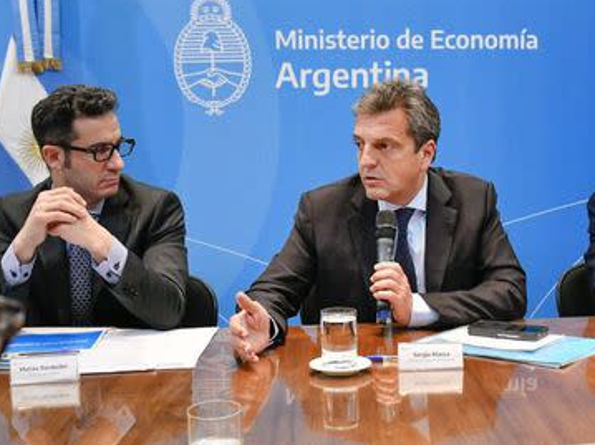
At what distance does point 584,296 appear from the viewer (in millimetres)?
3480

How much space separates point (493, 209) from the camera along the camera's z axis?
351 centimetres

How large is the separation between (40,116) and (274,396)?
165cm

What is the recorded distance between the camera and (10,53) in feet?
14.9

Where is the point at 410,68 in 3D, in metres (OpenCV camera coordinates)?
(0.53, -0.72, 4.60)

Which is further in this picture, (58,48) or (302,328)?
(58,48)

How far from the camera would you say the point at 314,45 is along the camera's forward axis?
4606mm

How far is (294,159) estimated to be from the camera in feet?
15.2

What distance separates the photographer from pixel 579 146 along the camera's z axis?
15.3 feet

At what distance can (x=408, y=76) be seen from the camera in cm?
459

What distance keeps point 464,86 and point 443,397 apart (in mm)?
2707

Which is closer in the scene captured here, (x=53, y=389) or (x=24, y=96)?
(x=53, y=389)

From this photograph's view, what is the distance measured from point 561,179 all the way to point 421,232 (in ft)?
4.81

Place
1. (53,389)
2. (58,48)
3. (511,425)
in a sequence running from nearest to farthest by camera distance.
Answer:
(511,425)
(53,389)
(58,48)

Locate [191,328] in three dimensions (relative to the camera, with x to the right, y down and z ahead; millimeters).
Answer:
(-332, 336, 3117)

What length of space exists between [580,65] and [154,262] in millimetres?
2427

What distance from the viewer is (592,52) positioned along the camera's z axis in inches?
182

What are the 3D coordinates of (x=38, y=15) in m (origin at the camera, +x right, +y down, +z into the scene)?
(-1.14, -0.92, 4.48)

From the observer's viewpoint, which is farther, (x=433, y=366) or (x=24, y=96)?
(x=24, y=96)

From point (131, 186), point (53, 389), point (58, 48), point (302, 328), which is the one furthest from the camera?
point (58, 48)

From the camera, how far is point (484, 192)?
353 centimetres

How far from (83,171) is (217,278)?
1.38 meters

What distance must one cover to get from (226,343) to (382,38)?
2.24 meters
